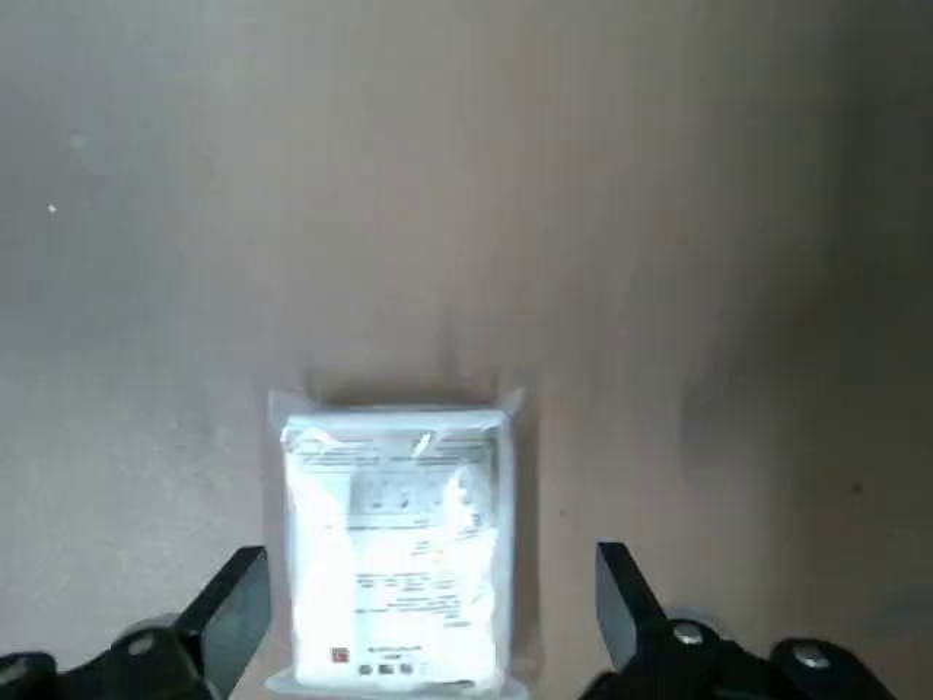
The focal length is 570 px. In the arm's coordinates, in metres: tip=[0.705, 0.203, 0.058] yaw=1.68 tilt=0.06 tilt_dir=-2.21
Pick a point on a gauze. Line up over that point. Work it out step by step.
Gauze: pixel (397, 547)
Spot straight below the gripper: (448, 504)
Offset right in the image ~ -0.018 m
Offset up in the image ~ -0.014 m
Image right, in the arm's axes = (cos(yaw), sin(yaw)) = (cos(1.68), sin(1.68)) = (-0.109, 0.994)
Image up, in the arm's axes = (-sin(yaw), cos(yaw)) = (-0.994, -0.109)
Move = offset right * image right + offset up * image up = -0.018 * (-0.109, 0.994) + (-0.014) * (-0.994, -0.109) = (0.016, -0.016) m
Target = tip + move = (0.705, 0.203) + (0.016, -0.016) = (0.721, 0.187) m
Distance to move = sqrt(0.016**2 + (-0.016)**2) = 0.023 m
Lined up to begin with (within 0.02 m)? 0.023 >= 0.02, so no
